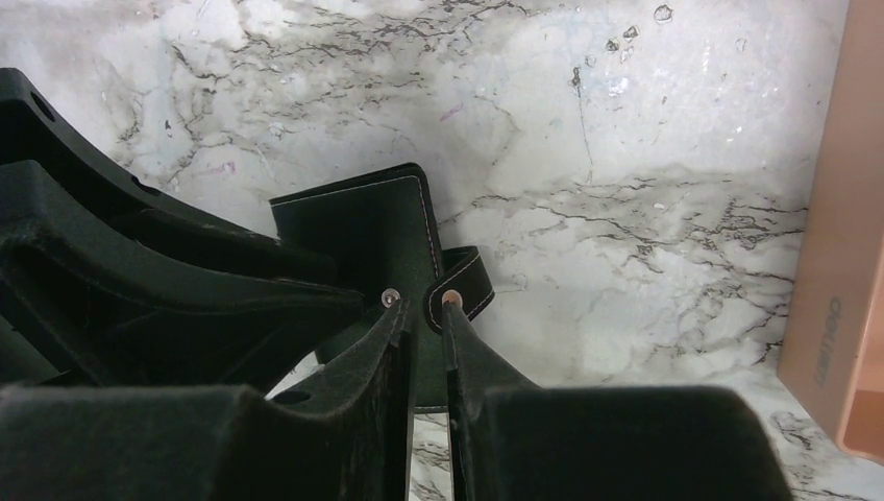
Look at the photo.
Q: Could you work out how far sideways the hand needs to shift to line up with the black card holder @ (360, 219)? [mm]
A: It comes to 30 mm left.
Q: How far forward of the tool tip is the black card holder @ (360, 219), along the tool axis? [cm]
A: Roughly 5.2 cm.
